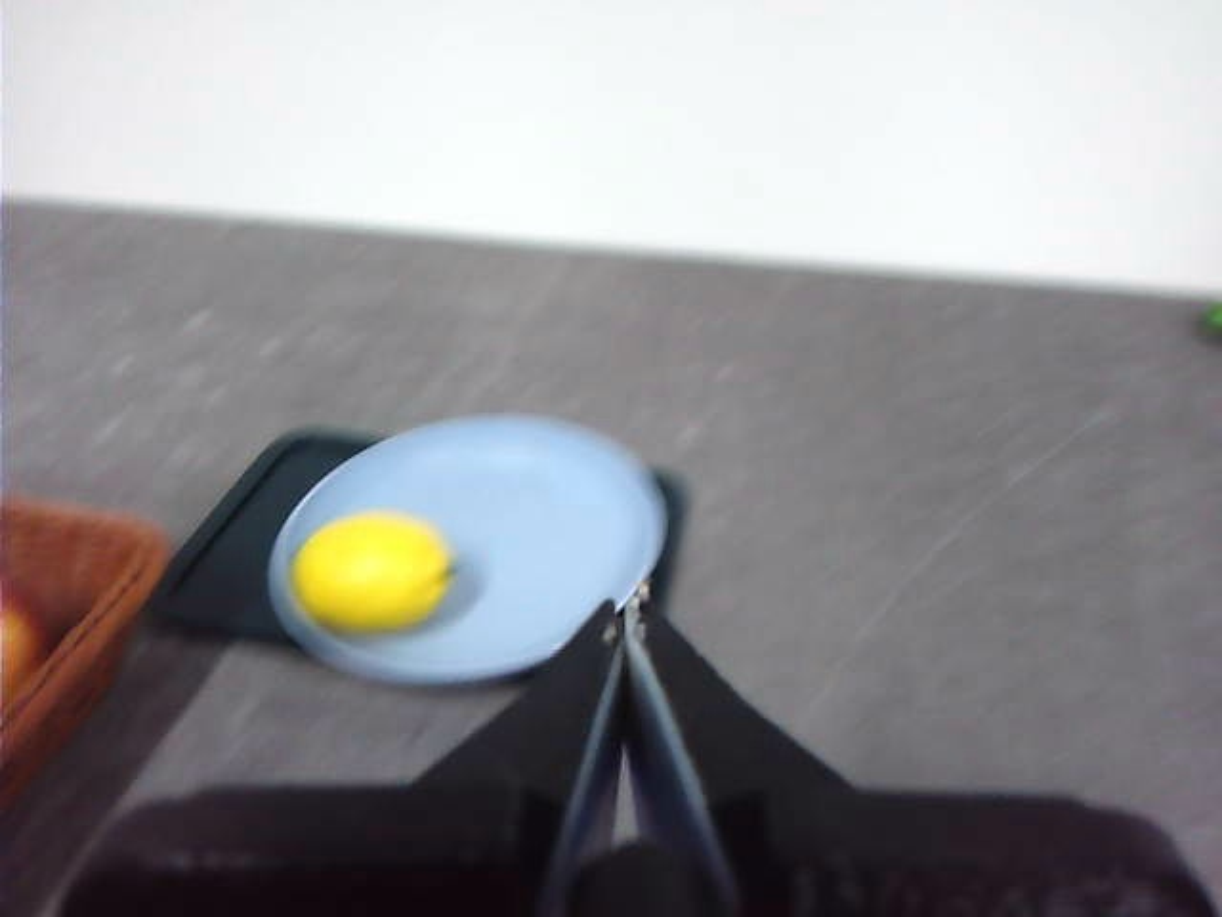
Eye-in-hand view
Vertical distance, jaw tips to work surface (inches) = 9.5
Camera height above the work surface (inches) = 13.6
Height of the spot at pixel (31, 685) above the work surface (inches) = 2.6
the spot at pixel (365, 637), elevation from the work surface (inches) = 0.7
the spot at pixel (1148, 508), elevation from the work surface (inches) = 0.0
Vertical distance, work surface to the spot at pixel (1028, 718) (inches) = 0.0
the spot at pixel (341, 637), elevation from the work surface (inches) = 0.8
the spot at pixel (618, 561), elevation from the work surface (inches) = 0.6
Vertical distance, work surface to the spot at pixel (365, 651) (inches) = 0.6
